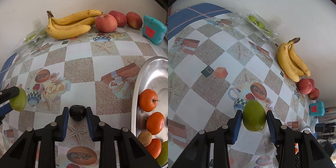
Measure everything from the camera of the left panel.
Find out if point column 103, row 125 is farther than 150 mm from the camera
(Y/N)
N

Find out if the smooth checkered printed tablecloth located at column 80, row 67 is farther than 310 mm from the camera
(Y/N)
N

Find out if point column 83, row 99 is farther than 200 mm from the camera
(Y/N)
N

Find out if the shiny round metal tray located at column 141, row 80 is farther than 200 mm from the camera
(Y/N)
N

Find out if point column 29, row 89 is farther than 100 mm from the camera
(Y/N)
Y

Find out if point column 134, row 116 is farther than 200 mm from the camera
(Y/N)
N

